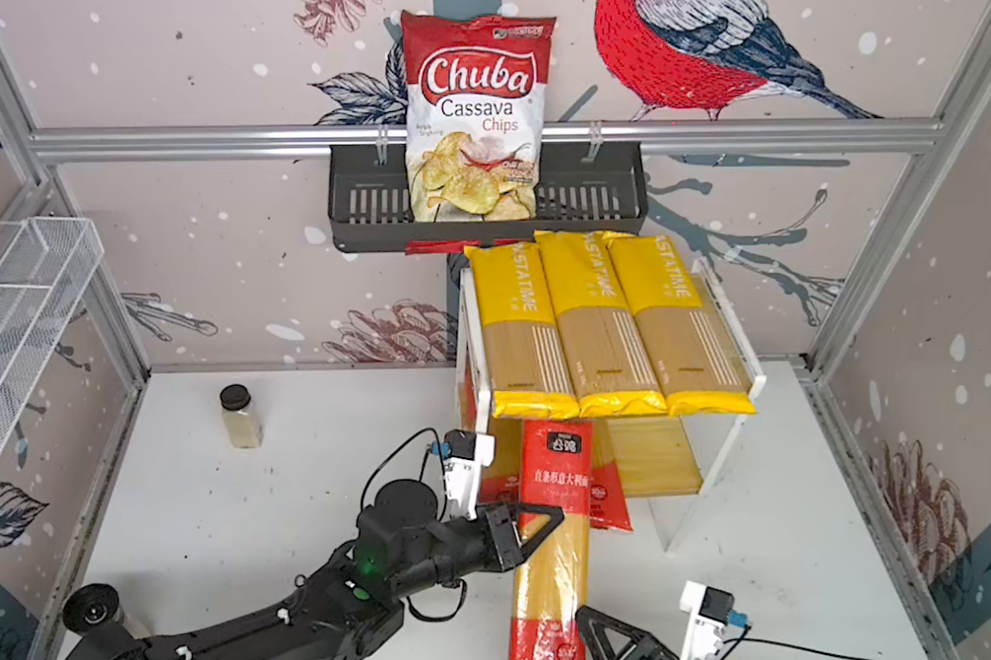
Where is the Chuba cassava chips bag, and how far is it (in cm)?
(463, 169), 89.0 cm
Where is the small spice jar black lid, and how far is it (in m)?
(244, 427), 1.089 m
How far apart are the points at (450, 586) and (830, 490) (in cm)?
68.3
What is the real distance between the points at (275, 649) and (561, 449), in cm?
36.7
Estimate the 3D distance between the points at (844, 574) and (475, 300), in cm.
63.8
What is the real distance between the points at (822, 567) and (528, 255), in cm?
59.4
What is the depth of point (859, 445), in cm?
117.4
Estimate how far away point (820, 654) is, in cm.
66.7
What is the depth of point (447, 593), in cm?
71.5
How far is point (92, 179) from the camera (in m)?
1.005
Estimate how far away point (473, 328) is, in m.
0.777
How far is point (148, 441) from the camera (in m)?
1.152
